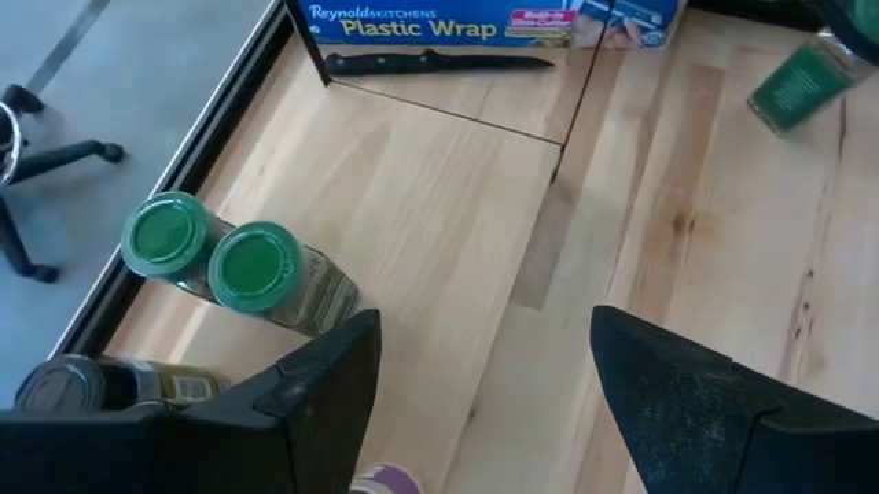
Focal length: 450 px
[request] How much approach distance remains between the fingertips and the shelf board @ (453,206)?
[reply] 219 mm
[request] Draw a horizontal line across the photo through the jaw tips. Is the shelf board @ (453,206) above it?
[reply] Yes
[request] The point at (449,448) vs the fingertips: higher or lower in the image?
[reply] Lower
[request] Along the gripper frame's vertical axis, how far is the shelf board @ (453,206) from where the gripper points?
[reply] Down by 25 mm
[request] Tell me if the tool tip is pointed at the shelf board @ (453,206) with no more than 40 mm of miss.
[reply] Yes
